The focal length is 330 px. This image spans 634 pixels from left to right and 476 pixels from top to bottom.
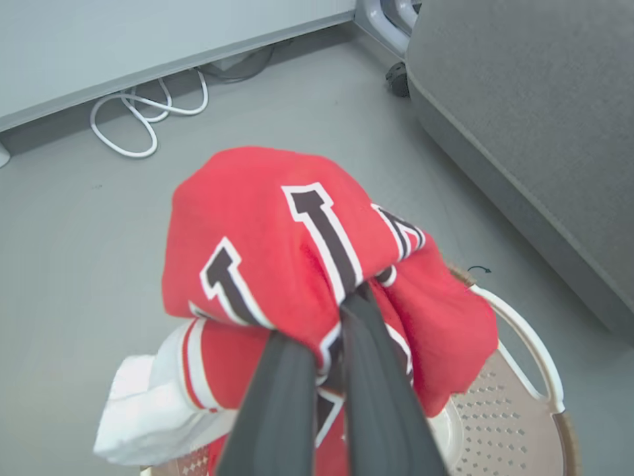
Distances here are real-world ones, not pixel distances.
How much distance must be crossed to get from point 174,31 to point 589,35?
1.715ft

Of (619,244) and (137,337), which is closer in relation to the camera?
(619,244)

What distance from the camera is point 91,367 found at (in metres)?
0.39

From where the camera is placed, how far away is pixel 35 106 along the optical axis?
46.2 cm

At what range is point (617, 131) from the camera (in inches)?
10.20

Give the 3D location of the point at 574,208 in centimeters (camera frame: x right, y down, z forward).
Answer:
(27.5, -3.1, 32.1)

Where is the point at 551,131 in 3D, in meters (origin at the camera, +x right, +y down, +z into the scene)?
(0.242, -0.110, 0.310)

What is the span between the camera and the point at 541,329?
41.6cm

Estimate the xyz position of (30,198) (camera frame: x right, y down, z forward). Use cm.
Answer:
(-42.2, -5.9, 48.3)

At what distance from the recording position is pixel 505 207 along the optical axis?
42.9 centimetres

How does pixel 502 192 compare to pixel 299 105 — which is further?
pixel 299 105

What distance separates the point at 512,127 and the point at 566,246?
15.2 cm

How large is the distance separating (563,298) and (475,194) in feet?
0.65

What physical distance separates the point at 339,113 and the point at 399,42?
0.617 feet

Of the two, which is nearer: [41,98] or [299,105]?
[41,98]

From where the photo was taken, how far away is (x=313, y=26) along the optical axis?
593mm

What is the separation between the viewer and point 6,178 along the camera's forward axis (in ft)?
1.63

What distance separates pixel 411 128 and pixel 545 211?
297 mm

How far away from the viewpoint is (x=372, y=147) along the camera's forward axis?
55.6cm

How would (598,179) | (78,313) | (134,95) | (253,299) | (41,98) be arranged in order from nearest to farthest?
(253,299) → (598,179) → (78,313) → (41,98) → (134,95)

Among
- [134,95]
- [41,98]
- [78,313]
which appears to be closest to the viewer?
[78,313]

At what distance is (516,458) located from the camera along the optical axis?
266 millimetres

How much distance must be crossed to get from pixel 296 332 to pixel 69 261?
49.7 centimetres
